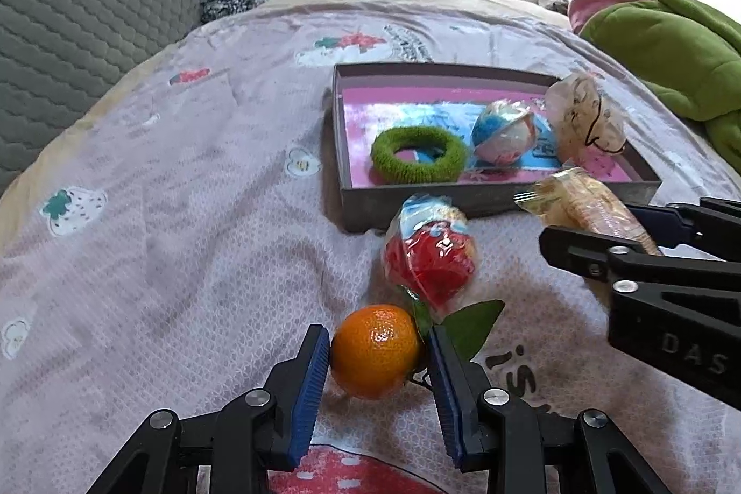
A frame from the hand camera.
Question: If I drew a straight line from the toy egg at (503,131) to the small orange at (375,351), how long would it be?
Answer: 0.198 m

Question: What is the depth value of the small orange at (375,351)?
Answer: 0.109 m

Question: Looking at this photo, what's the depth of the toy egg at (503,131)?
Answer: 0.230 m

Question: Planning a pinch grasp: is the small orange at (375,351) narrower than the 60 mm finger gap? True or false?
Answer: true

